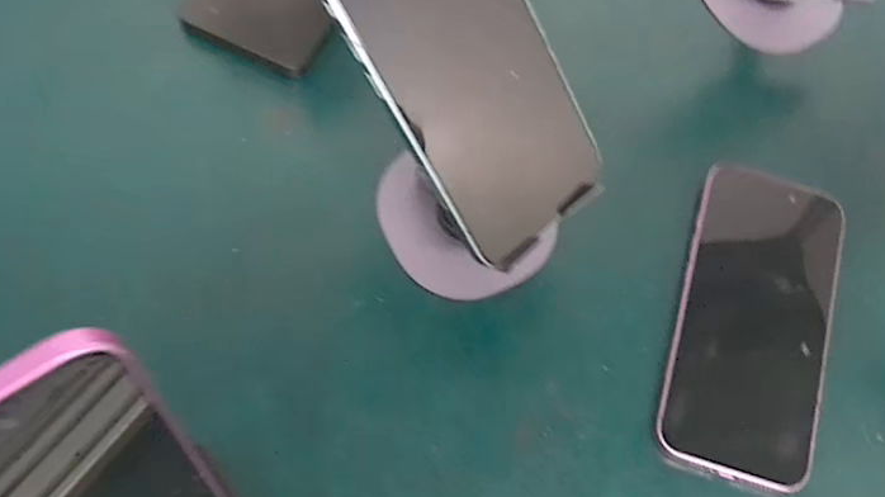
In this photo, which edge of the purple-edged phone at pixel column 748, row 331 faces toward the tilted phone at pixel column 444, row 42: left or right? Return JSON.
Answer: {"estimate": "left"}
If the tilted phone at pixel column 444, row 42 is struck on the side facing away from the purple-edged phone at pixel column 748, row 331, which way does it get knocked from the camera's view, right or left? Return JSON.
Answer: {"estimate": "right"}
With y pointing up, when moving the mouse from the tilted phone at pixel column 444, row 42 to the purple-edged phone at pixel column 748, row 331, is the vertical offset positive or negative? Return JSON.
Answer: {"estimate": "negative"}
